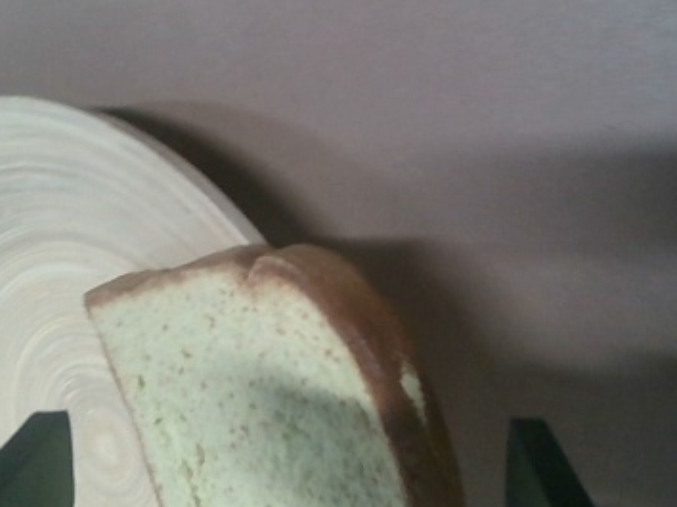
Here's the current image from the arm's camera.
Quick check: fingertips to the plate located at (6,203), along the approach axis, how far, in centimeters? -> 14.8 centimeters
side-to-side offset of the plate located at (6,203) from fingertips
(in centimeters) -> 12.9 centimeters left
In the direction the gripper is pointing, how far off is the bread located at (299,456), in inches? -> 1.4 inches
